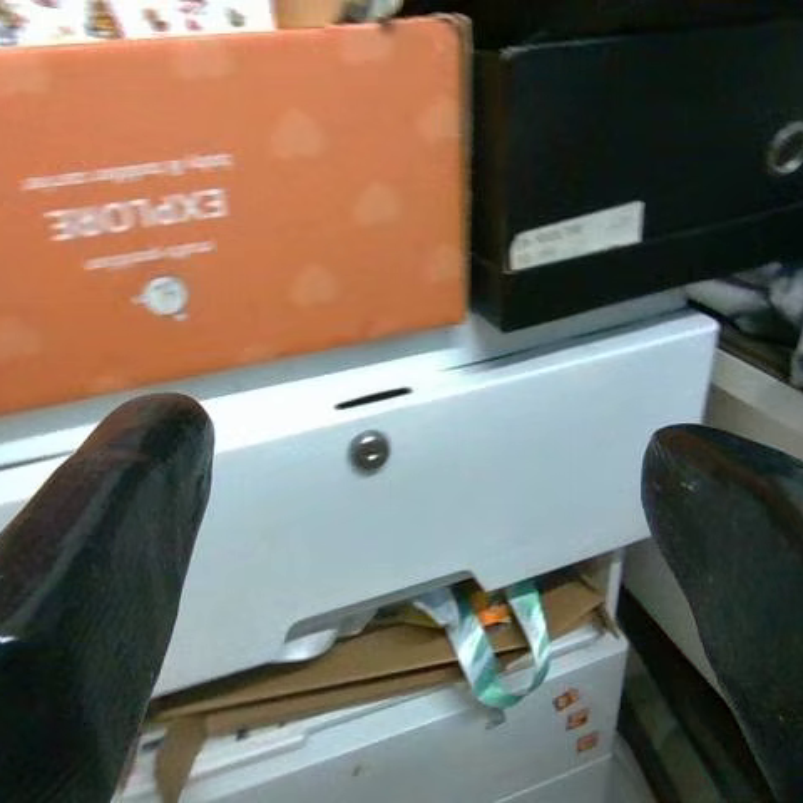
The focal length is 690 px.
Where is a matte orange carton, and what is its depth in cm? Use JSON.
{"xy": [163, 201], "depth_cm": 25.5}
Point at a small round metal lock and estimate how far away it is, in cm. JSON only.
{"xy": [370, 449], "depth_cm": 32.3}
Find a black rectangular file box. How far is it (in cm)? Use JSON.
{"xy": [663, 151], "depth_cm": 29.9}
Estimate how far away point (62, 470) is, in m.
0.074
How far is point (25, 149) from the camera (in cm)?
23.6
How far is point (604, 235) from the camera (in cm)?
31.3
